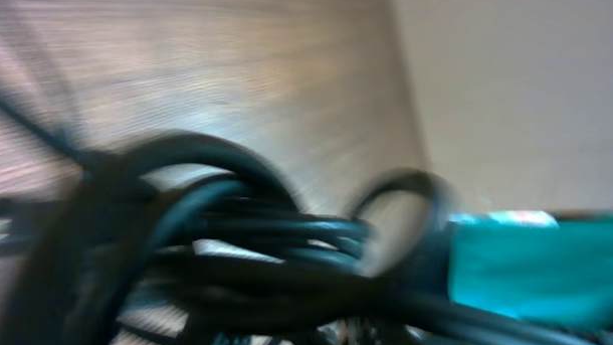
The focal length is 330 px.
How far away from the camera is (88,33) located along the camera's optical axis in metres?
0.241

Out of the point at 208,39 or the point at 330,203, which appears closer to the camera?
the point at 208,39

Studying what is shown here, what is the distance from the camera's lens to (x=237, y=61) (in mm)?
352

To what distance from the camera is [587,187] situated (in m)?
0.646

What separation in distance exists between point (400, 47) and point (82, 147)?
658 millimetres

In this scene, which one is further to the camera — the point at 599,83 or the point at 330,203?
the point at 599,83

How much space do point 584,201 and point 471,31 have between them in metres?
0.414

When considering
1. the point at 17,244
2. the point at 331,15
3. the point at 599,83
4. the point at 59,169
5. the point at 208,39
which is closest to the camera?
the point at 17,244

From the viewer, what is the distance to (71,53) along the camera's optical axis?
232mm

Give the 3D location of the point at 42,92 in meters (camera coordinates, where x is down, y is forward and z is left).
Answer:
(-0.054, 0.217, 0.178)

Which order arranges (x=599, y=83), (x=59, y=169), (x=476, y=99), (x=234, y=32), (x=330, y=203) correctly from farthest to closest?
1. (x=476, y=99)
2. (x=599, y=83)
3. (x=330, y=203)
4. (x=234, y=32)
5. (x=59, y=169)

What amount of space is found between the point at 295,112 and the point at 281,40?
3.55 inches

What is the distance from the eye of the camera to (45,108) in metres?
0.217

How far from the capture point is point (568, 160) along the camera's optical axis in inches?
25.36

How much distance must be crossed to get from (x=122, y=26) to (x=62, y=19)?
4.0 cm

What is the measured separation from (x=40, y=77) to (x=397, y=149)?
57.4 centimetres

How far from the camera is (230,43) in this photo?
346mm

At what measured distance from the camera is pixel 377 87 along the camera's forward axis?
61.2cm

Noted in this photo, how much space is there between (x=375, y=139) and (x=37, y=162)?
1.593 ft

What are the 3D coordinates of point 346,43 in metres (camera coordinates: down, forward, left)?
(-0.211, 0.535, -0.065)

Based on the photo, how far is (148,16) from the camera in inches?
10.95

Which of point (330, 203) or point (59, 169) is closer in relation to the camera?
point (59, 169)

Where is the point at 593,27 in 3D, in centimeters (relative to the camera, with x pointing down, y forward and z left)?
(-24.4, 54.9, -48.4)
